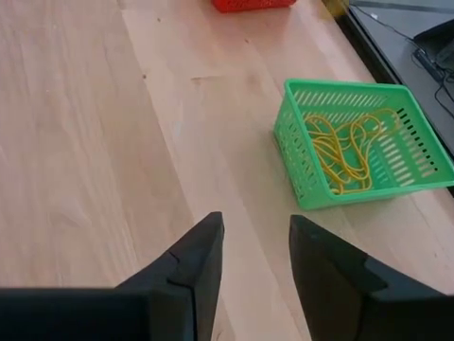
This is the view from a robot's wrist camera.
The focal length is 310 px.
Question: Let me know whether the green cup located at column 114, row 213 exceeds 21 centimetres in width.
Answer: I can't tell, because I don't see any green cup.

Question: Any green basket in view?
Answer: yep

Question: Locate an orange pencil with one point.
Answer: This photo doesn't show any orange pencil.

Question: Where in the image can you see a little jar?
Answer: This photo doesn't show any little jar.

